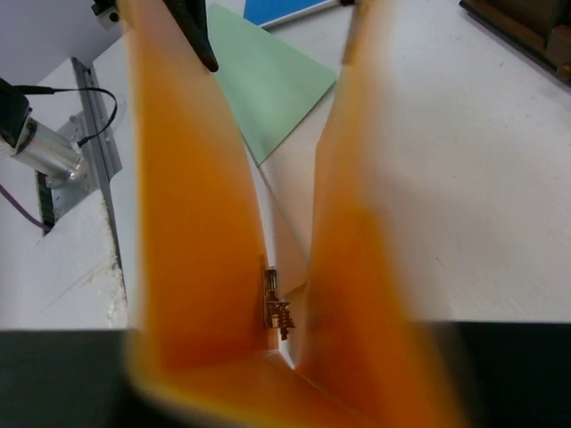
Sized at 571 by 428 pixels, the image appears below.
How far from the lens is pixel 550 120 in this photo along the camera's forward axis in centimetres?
30.4

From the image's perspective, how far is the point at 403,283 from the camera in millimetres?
302

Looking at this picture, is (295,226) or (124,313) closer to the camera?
(295,226)

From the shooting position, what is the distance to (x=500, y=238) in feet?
0.94

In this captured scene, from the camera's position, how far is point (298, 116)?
0.42 m

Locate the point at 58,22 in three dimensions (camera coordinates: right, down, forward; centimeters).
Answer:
(-44.4, -37.2, 66.6)

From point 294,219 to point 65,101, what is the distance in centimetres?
56.4

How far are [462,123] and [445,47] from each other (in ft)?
0.33

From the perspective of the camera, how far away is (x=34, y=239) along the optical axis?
0.54 metres

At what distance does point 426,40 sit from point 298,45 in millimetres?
165

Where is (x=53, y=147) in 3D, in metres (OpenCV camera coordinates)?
(-0.356, -0.104, 0.522)

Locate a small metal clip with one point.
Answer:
(277, 307)

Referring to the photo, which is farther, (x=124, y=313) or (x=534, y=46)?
(x=124, y=313)

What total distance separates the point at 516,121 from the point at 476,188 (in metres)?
0.07

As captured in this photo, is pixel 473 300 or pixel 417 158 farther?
pixel 417 158

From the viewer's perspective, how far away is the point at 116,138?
55.9 centimetres

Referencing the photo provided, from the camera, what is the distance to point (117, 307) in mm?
417

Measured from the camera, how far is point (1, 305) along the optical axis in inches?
20.12
